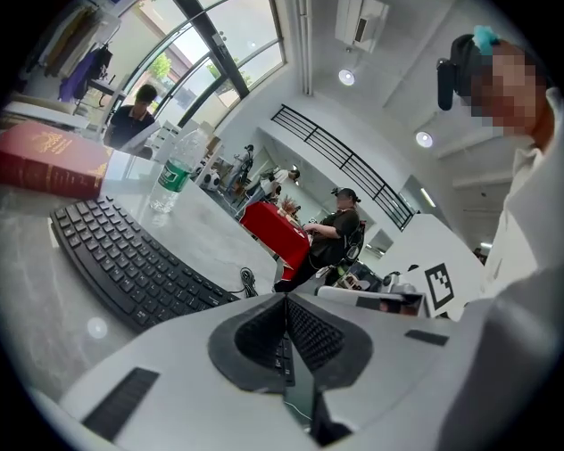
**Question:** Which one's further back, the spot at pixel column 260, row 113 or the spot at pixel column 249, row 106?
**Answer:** The spot at pixel column 260, row 113.

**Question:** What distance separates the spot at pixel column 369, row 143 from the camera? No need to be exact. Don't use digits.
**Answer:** Three hundred thirty-six centimetres.

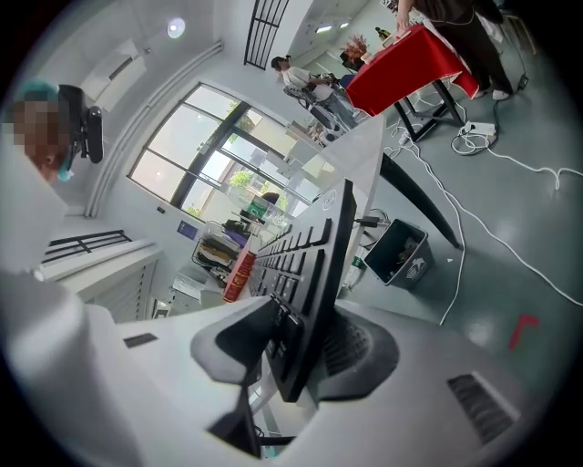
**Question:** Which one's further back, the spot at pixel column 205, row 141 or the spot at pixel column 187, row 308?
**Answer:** The spot at pixel column 205, row 141.

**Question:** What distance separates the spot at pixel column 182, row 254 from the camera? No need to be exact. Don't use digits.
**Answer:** Two hundred fifty-seven centimetres.

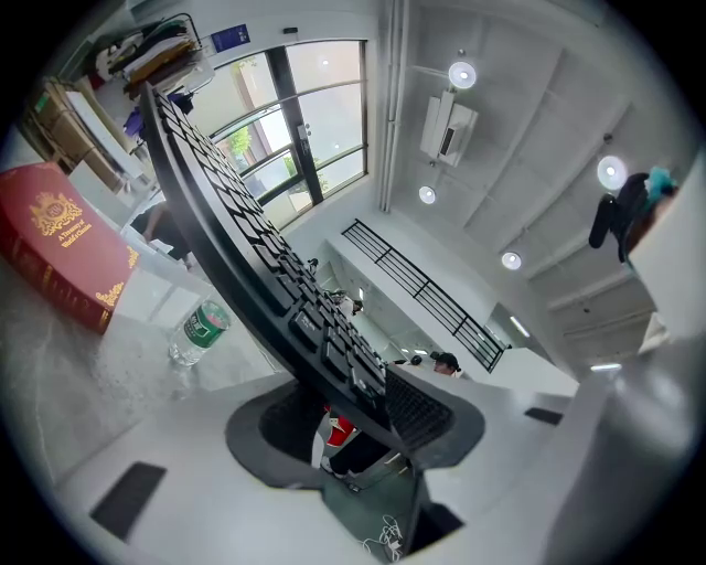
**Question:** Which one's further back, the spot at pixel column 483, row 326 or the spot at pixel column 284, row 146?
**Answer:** The spot at pixel column 483, row 326.

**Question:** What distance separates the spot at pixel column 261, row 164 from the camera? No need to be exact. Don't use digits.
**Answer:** Two hundred thirty-six centimetres.

